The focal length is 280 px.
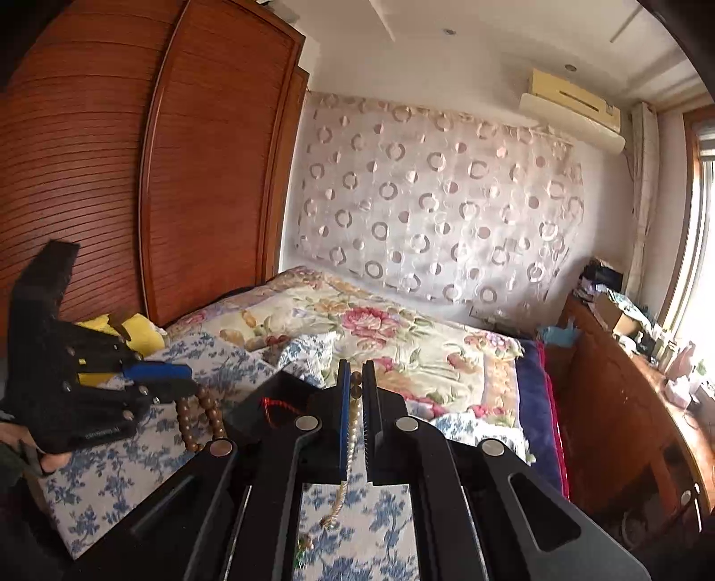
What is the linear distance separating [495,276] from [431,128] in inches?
48.32

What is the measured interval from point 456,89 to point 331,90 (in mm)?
1047

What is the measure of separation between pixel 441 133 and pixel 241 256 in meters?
1.63

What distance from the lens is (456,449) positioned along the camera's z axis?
0.231 ft

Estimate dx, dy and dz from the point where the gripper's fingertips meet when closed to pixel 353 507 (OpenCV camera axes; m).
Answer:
(-0.005, 0.209, 0.133)

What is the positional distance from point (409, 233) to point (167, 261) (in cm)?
168.3

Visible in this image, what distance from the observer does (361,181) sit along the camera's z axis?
205.0cm

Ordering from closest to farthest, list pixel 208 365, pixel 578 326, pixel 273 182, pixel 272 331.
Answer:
pixel 208 365 < pixel 272 331 < pixel 273 182 < pixel 578 326

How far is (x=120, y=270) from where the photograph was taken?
69.7 cm

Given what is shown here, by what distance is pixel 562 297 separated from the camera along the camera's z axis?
1728 mm

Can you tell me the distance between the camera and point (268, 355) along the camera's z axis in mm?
873

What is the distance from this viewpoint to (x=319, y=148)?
2063 millimetres

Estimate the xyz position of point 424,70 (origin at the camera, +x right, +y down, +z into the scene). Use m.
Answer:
(0.542, -1.831, 1.556)

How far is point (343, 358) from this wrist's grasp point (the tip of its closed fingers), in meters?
0.89

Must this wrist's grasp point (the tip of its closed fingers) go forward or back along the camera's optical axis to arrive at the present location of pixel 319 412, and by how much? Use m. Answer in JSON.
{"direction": "back", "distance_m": 0.042}

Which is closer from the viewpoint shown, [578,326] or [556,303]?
[578,326]

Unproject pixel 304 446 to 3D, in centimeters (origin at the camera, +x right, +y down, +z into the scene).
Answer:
(-1.5, 4.3, 7.3)

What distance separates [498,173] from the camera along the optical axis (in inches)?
64.91

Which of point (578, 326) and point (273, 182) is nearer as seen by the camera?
point (273, 182)

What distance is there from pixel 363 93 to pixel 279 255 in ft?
5.49

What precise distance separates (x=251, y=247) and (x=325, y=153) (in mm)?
1229

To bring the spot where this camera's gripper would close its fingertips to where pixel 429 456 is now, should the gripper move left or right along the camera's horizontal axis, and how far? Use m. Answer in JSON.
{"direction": "right", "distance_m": 0.019}

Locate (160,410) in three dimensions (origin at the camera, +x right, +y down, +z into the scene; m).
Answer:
(-0.301, 0.166, 0.319)

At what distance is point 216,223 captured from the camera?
107.3 centimetres

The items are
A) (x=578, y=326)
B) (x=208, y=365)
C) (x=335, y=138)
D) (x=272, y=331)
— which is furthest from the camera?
(x=335, y=138)

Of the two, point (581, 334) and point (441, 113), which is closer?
point (581, 334)

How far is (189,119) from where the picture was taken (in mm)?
700
